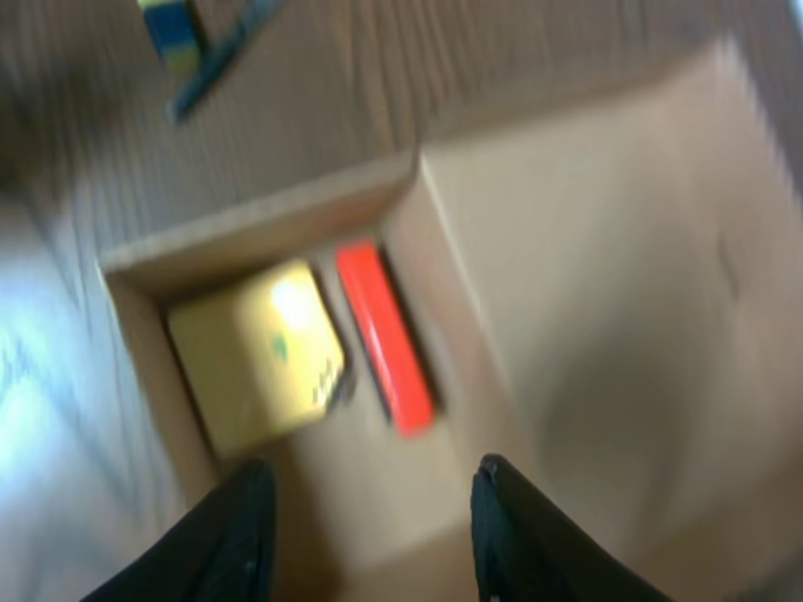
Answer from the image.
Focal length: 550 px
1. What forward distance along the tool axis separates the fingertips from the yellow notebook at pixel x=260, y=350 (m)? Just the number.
0.182
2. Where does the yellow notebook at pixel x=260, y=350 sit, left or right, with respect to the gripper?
left
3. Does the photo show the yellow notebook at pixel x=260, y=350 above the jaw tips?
yes
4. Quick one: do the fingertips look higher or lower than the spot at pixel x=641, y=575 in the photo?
higher
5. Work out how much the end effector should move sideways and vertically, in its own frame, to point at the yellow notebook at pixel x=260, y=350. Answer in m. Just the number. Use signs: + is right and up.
[-0.059, -0.075]
